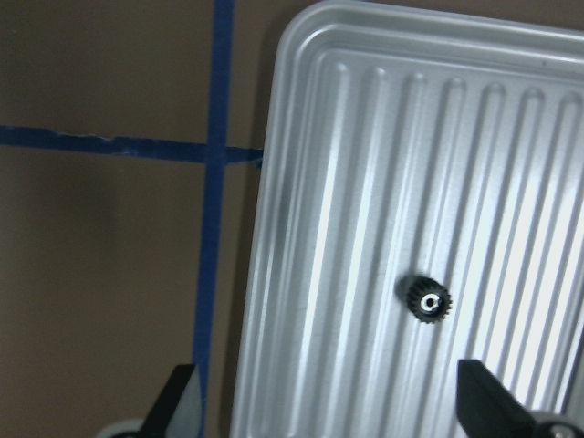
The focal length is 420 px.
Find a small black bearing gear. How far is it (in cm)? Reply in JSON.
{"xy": [429, 297], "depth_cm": 22.0}
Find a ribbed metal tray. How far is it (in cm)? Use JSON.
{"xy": [424, 143], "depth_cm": 21.7}
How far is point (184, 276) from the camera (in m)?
0.227
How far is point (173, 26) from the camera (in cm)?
20.6
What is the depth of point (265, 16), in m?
0.206
